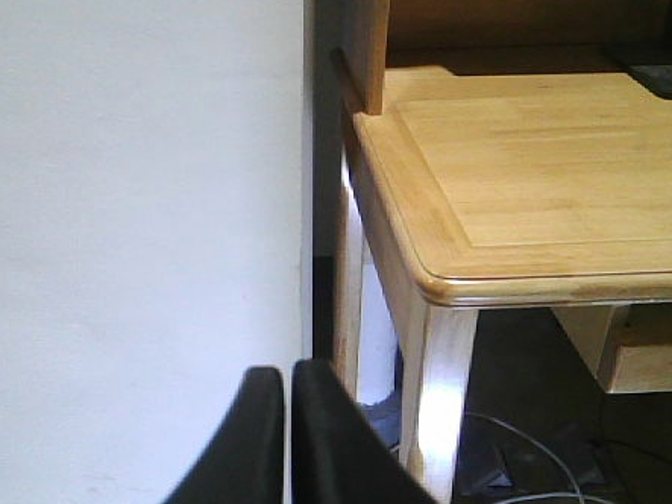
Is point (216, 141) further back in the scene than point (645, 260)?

Yep

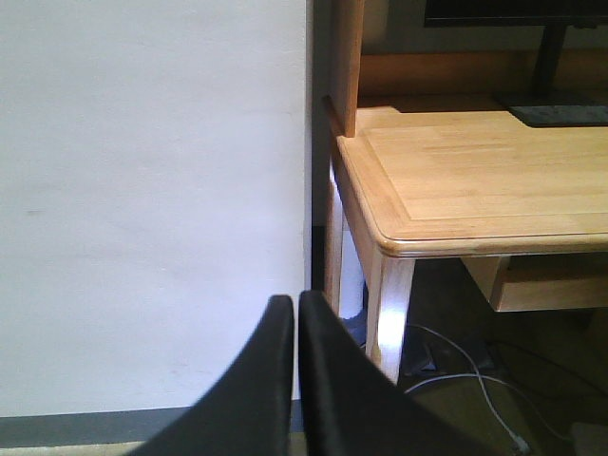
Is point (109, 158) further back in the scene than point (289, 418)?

Yep

